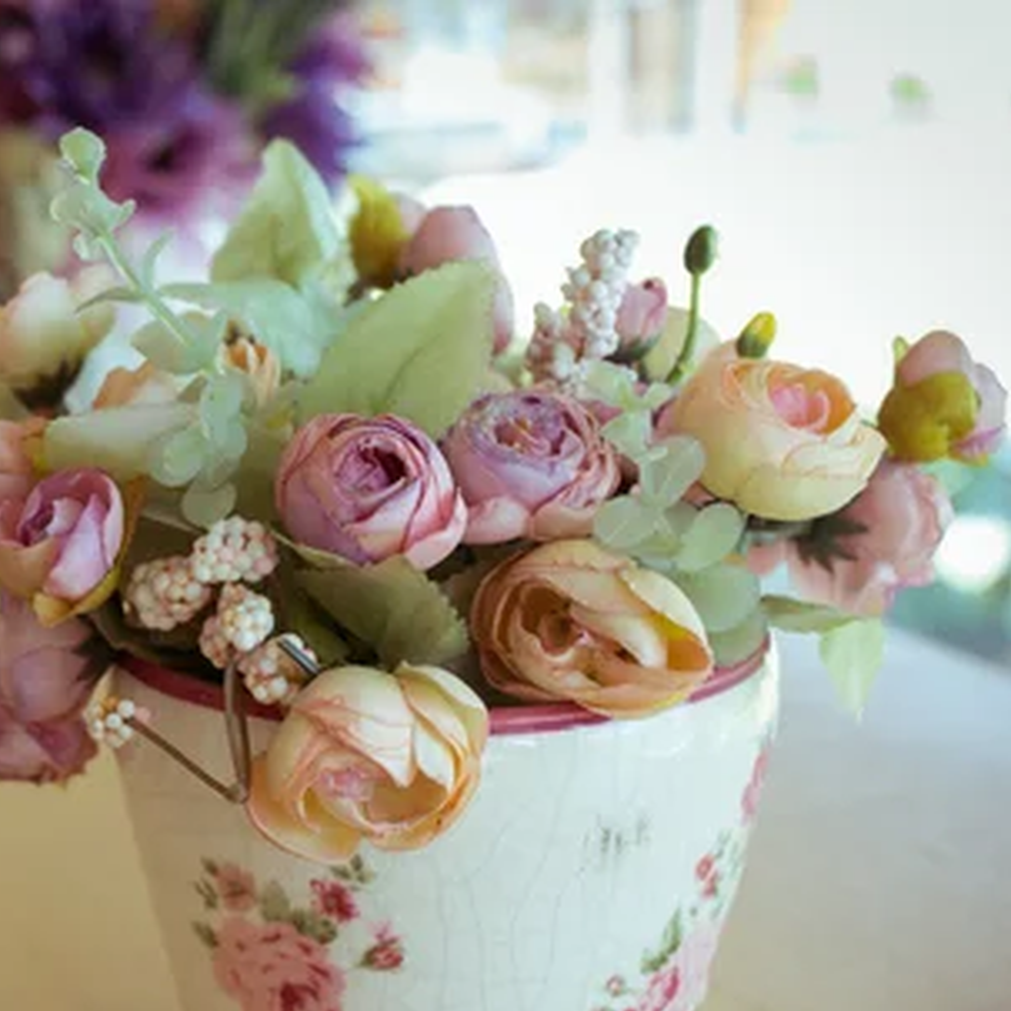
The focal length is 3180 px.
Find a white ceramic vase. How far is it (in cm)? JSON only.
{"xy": [462, 949], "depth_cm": 68.5}
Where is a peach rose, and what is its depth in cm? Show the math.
Position in the image: (368, 762)
Edges: (251, 819), (485, 705)
Span in the image = sqrt((485 - 251)**2 + (819 - 705)**2) = 260 px
True span ~ 5.1 cm
Distance = focal length * true span / span in the image = 3180 * 5.1 / 260 = 62.4 cm
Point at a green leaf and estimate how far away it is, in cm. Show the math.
Position in the image: (412, 352)
Edges: (308, 415), (492, 298)
Span in the image = sqrt((492 - 308)**2 + (415 - 298)**2) = 218 px
True span ~ 4.5 cm
Distance = focal length * true span / span in the image = 3180 * 4.5 / 218 = 65.6 cm
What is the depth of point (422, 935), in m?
0.684
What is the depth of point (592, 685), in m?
0.641
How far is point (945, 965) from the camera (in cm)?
84.1
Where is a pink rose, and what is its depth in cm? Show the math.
Position in the image: (869, 542)
Edges: (795, 585), (945, 498)
Span in the image = sqrt((945 - 795)**2 + (585 - 498)**2) = 173 px
True span ~ 3.7 cm
Distance = focal length * true span / span in the image = 3180 * 3.7 / 173 = 68.0 cm
